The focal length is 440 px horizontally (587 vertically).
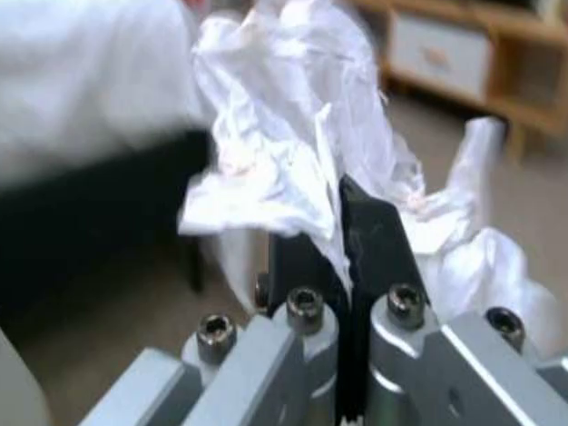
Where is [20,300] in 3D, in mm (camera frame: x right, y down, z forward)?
(-456, 112, 766)

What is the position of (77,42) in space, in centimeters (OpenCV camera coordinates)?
(-33.3, -20.9, 70.2)

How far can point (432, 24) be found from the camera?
5.761 feet

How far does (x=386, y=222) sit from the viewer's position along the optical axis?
4.76 inches

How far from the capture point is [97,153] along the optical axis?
2.533ft

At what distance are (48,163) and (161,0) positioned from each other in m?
0.296

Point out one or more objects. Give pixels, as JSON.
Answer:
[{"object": "tissue", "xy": [286, 104]}]

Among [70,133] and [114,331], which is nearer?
[70,133]

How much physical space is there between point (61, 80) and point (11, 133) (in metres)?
0.095

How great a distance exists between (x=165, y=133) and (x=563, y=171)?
5.078ft

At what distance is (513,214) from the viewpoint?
1408 millimetres

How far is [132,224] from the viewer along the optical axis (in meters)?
0.861

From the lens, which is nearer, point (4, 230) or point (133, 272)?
point (4, 230)

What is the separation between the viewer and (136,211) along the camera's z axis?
0.858 m

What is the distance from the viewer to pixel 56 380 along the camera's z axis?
88.3 cm

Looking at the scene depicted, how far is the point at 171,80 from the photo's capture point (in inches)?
31.62

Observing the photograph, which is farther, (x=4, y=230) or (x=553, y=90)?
(x=553, y=90)

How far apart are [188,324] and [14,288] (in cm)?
35.9
